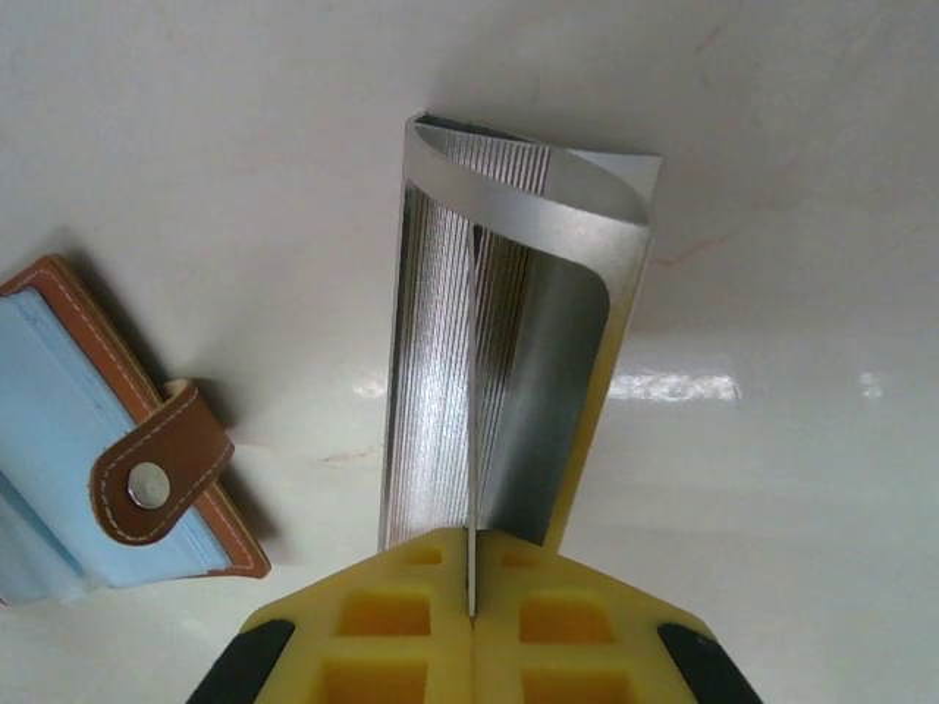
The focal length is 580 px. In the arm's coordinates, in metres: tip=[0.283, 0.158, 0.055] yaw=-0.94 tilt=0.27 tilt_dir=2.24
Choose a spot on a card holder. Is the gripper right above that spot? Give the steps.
Card holder: pixel (44, 411)
Going straight down, the gripper lands at: (525, 417)
Error right in the image ~ -0.136 m
Error up in the image ~ -0.017 m
Image right, in the arm's axes = (cos(yaw), sin(yaw)) = (cos(-0.94), sin(-0.94)) = (0.590, -0.808)
Image up, in the arm's axes = (-sin(yaw), cos(yaw)) = (0.808, 0.590)
Move = error right * image right + error up * image up = -0.136 * (0.590, -0.808) + (-0.017) * (0.808, 0.590) = (-0.094, 0.100) m
Target = tip + move = (0.283, 0.158) + (-0.094, 0.100) = (0.189, 0.258) m
Distance to move = sqrt((-0.094)**2 + 0.100**2) = 0.137 m
Lined up (within 0.02 m)? 0.137 >= 0.02, so no
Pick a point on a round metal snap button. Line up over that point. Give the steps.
Round metal snap button: pixel (147, 484)
Going straight down, the gripper lands at: (525, 417)
Error right in the image ~ -0.073 m
Error up in the image ~ -0.007 m
Image right, in the arm's axes = (cos(yaw), sin(yaw)) = (cos(-0.94), sin(-0.94)) = (0.590, -0.808)
Image up, in the arm's axes = (-sin(yaw), cos(yaw)) = (0.808, 0.590)
Move = error right * image right + error up * image up = -0.073 * (0.590, -0.808) + (-0.007) * (0.808, 0.590) = (-0.049, 0.055) m
Target = tip + move = (0.283, 0.158) + (-0.049, 0.055) = (0.234, 0.213) m
Distance to move = sqrt((-0.049)**2 + 0.055**2) = 0.074 m
Already lined up (within 0.02 m)? 0.074 >= 0.02, so no
